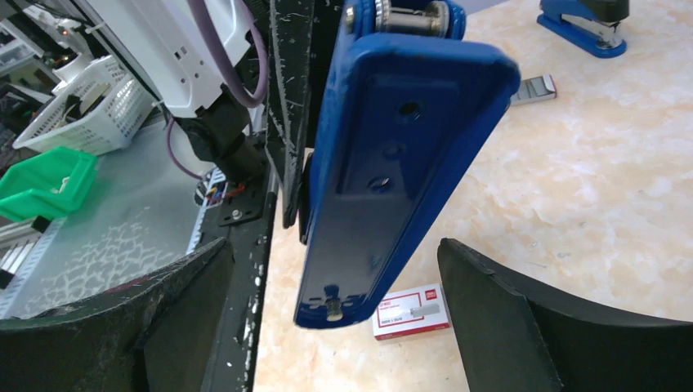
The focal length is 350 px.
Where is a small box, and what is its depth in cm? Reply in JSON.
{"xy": [410, 314], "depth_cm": 32.1}
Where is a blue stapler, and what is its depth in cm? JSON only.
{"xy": [583, 20], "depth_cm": 47.1}
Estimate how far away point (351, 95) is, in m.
0.064
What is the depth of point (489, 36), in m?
0.573
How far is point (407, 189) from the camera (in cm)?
8.8
